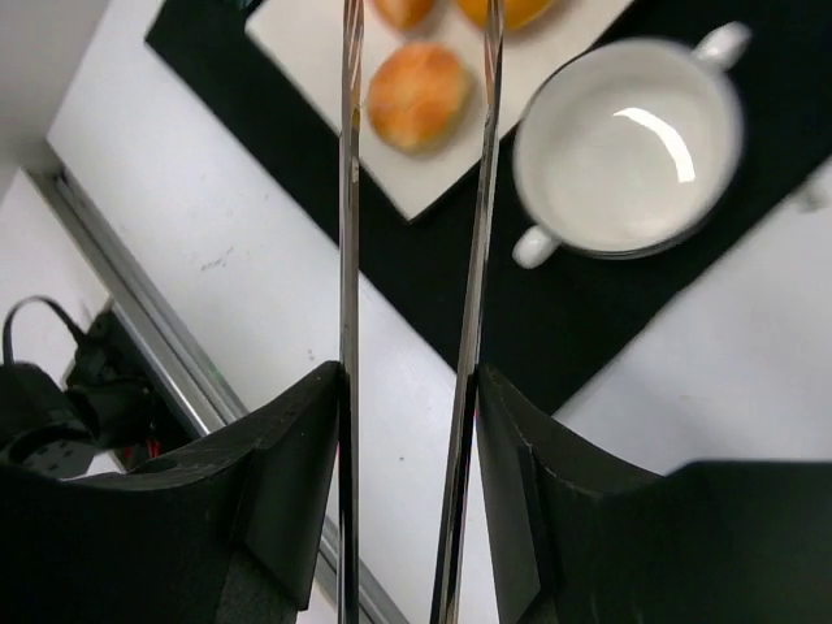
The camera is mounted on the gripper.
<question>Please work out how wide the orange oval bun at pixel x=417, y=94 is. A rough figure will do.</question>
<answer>6 cm</answer>
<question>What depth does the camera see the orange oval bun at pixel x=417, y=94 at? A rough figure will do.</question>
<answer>30 cm</answer>
